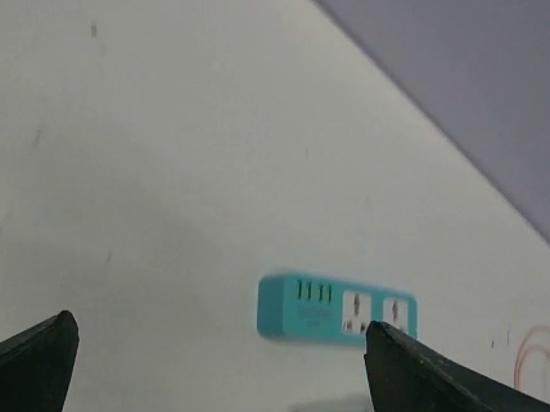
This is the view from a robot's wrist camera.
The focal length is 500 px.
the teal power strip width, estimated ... 48 mm.
